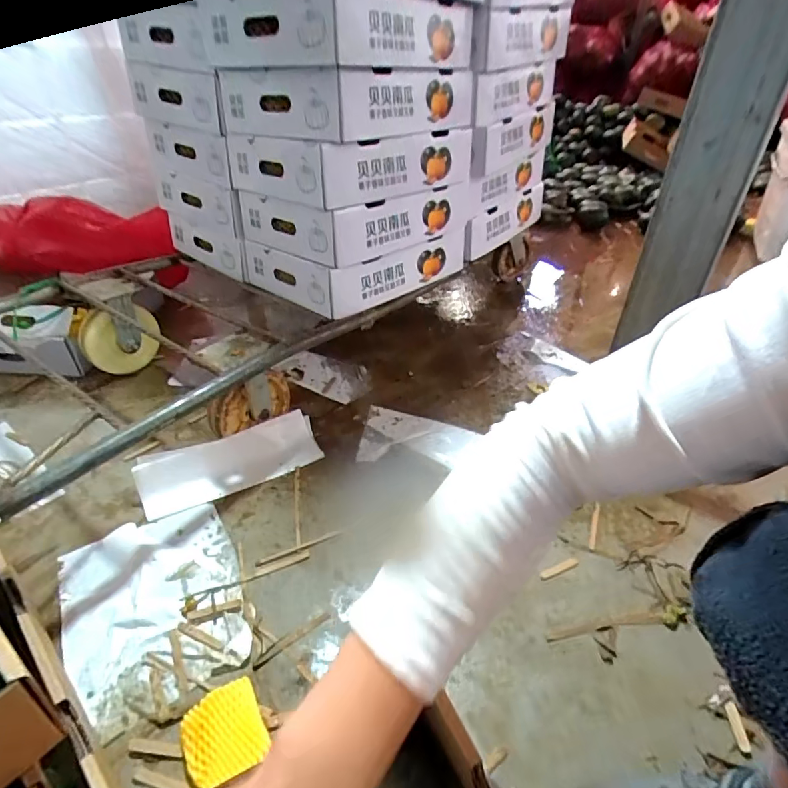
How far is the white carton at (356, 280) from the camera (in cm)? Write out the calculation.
Opposite edges: (247, 280), (462, 269)
Physical size: about 42.1 cm
Size in pixels = sqrt((462 - 247)^2 + (280 - 269)^2) = 215 px
Focal length: about 470 px
Distance = focal length * physical size / size in pixels = 470 * 42.1 / 215 = 92.0 cm
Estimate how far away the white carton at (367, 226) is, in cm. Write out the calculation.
Opposite edges: (242, 227), (467, 218)
Physical size: about 42.2 cm
Size in pixels = sqrt((467 - 242)^2 + (227 - 218)^2) = 225 px
Distance = focal length * physical size / size in pixels = 470 * 42.2 / 225 = 88.2 cm
